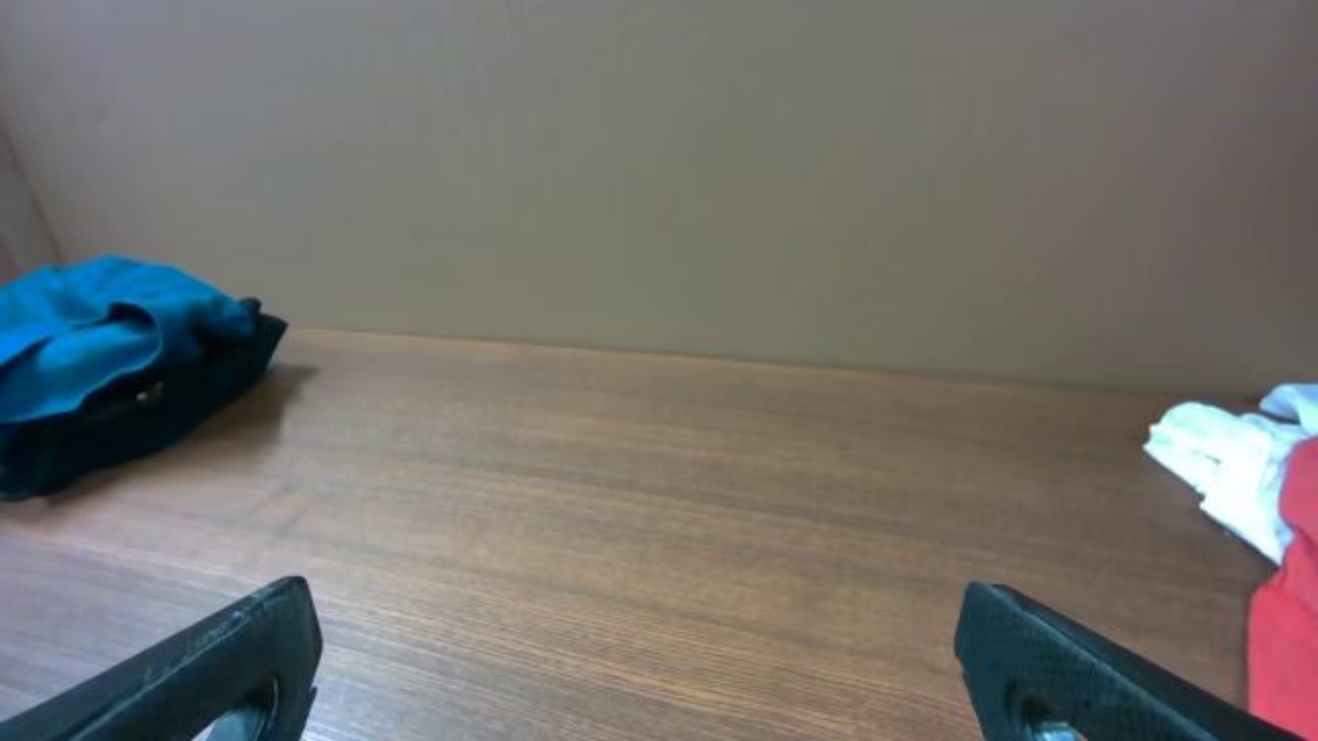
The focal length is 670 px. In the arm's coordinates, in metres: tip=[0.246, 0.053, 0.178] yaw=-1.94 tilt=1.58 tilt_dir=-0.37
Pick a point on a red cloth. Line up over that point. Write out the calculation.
Red cloth: pixel (1284, 608)
Spot straight below the gripper: below the picture
Offset right in the picture ≈ 0.305 m
Offset up in the picture ≈ 0.181 m
Picture right, in the arm's axes = (cos(yaw), sin(yaw)) = (cos(-1.94), sin(-1.94)) = (-0.361, -0.933)
Picture up, in the arm's axes = (-sin(yaw), cos(yaw)) = (0.933, -0.361)
Move = offset right * picture right + offset up * picture up = 0.305 * (-0.361, -0.933) + 0.181 * (0.933, -0.361) = (0.059, -0.350) m
Target = tip + move = (0.246, 0.053) + (0.059, -0.350) = (0.305, -0.297) m
Length of the move = sqrt(0.059^2 + (-0.350)^2) = 0.355 m
Lined up to begin with (within 0.02 m)? 0.355 >= 0.02, so no
